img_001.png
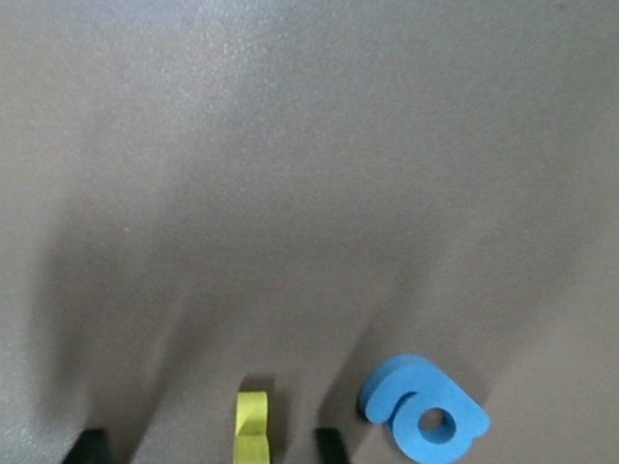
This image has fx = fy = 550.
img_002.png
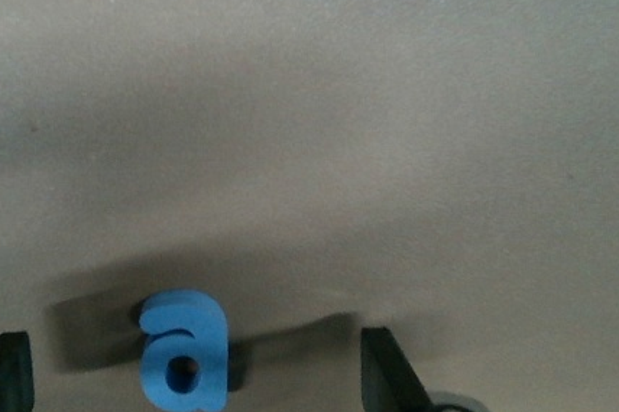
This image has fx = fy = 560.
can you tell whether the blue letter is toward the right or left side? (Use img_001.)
right

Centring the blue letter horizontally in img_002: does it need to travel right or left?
right

